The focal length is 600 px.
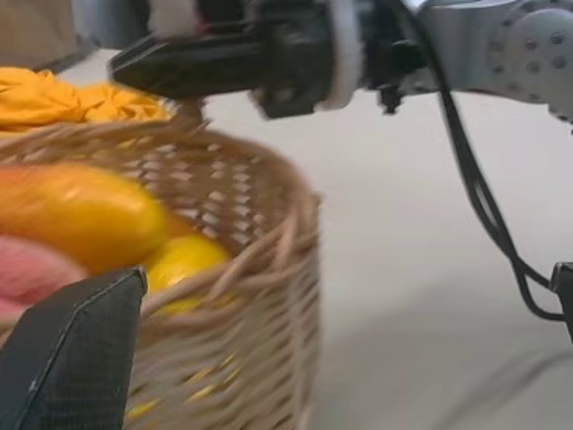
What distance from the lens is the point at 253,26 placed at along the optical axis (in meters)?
0.277

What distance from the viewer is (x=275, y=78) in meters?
0.286

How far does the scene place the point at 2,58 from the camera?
2.403 feet

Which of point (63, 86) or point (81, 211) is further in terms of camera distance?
point (63, 86)

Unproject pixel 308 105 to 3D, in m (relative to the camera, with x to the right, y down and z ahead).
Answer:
(0.011, -0.054, 0.300)

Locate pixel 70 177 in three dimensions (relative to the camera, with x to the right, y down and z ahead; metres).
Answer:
(-0.099, -0.017, 0.275)

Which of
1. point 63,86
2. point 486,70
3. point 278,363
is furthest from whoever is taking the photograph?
point 63,86

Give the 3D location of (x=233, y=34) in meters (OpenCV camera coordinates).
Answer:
(-0.024, -0.083, 0.279)

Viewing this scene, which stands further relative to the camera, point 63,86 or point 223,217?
point 63,86

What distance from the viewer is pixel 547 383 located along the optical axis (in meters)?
0.339

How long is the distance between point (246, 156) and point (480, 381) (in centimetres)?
18.7

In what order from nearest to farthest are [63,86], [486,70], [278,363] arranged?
[278,363] < [486,70] < [63,86]

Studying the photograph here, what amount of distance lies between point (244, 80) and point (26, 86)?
427 millimetres

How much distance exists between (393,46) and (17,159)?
0.635ft

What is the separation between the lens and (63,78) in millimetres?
760

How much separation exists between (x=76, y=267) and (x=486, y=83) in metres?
0.214

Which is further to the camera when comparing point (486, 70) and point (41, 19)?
point (41, 19)

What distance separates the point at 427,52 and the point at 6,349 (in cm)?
26.1

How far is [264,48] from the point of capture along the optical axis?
0.278 m

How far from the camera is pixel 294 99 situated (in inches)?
11.63

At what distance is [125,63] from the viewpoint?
27.6cm

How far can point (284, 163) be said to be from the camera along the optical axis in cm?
26.7

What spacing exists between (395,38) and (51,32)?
0.609 meters
